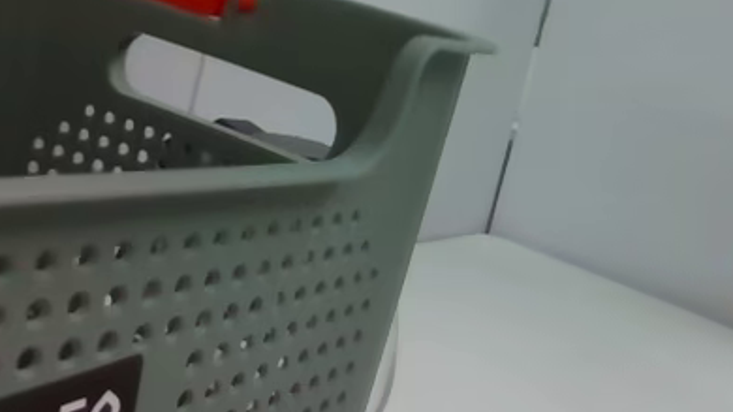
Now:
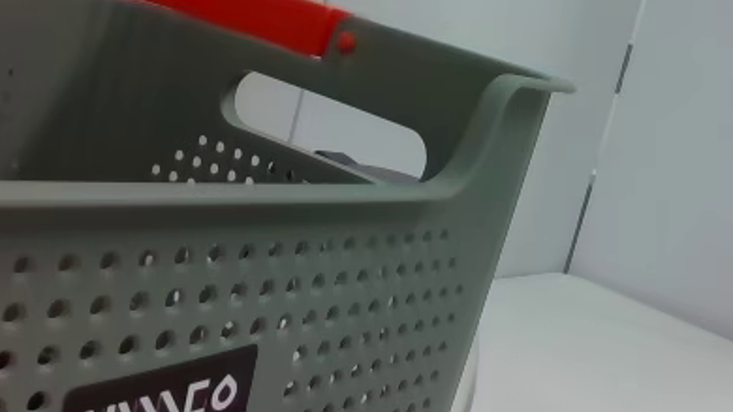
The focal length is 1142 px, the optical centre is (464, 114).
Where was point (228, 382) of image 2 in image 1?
[108, 399]
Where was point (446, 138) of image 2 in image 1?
[357, 107]
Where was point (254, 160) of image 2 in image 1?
[148, 132]
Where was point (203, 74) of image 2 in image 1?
[88, 38]
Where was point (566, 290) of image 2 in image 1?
[489, 253]
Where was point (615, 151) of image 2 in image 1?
[534, 107]
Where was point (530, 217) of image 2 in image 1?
[449, 177]
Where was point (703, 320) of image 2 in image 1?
[626, 276]
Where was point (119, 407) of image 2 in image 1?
out of view
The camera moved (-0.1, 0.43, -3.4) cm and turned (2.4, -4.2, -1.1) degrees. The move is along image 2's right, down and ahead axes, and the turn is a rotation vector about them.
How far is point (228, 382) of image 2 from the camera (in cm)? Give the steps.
In image 1: (108, 399)
Lens distortion: small
Corrected for the turn = (108, 399) rotated by (-2.4, 4.2, 1.1) degrees = (189, 438)
Parallax in y = 438 - 382 = 56 px
Pixels from centre = 438 - 114 = 324 px
Depth = (focal length · move down - pixels from centre · move ahead) / parallax = (1142 · 0.43 - 324 · (-3.4)) / 56 = (491.06 - (-1101.6)) / 56 = 1592.66 / 56 = 28.4 cm
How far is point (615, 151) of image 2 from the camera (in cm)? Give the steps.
In image 1: (534, 107)
Lens distortion: small
Corrected for the turn = (534, 107) rotated by (-2.4, 4.2, 1.1) degrees = (618, 157)
Parallax in y = 157 - 151 = 6 px, too small to triangulate
Depth ≈ 98.6 cm
